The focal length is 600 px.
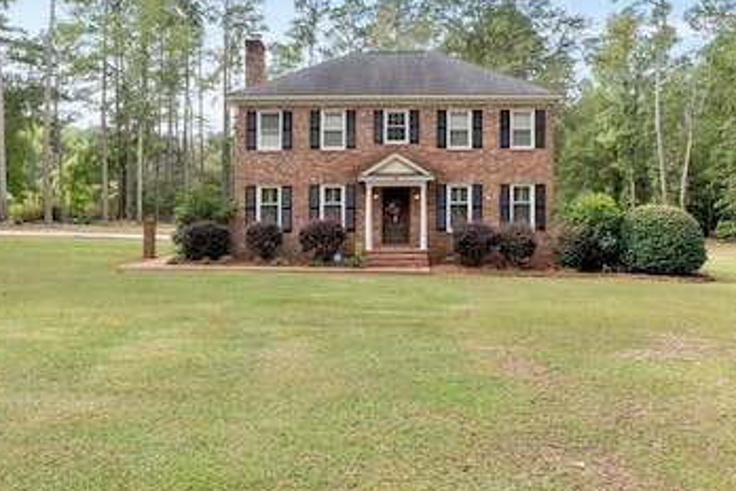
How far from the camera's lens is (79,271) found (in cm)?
1508

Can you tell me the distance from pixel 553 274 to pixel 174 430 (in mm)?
14150

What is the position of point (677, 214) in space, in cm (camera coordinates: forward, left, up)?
(1701, -913, 93)

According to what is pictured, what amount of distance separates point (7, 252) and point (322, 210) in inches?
377

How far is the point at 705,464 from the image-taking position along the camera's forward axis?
4.07 m

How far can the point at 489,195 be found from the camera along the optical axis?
1916 cm

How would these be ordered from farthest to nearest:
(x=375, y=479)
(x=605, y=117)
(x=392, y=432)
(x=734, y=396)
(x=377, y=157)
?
(x=605, y=117) > (x=377, y=157) > (x=734, y=396) > (x=392, y=432) > (x=375, y=479)

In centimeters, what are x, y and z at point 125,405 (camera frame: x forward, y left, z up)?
(530, 198, -129)

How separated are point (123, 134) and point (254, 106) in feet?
91.3

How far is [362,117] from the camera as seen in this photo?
63.9 feet

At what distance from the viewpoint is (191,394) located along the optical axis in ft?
18.3

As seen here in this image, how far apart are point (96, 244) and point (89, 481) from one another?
72.5ft

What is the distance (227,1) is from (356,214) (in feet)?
90.4

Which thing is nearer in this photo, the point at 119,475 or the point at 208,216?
the point at 119,475

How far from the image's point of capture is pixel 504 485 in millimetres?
3789

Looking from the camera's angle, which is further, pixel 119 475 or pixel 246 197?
pixel 246 197

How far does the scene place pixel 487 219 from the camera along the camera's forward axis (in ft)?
62.9

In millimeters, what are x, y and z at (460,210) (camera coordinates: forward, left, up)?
(19341, -3046, 1186)

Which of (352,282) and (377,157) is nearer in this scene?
(352,282)

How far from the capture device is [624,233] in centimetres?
1745

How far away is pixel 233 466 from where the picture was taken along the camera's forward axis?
4062 mm

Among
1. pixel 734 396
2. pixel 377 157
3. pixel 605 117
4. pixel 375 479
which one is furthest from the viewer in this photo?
pixel 605 117

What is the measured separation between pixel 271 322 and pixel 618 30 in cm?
3262
